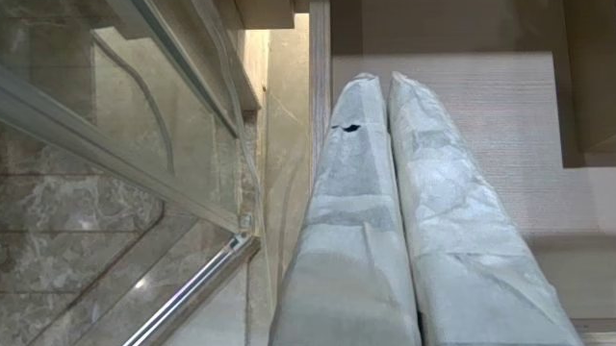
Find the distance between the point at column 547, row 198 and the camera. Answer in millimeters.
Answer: 606mm.
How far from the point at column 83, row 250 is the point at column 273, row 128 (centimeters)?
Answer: 30.0cm.
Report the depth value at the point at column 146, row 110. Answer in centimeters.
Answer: 47.4cm.
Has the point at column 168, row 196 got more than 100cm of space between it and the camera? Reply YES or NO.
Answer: NO.
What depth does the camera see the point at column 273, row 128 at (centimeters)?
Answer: 88.8cm.
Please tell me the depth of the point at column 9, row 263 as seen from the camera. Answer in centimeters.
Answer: 83.7cm.
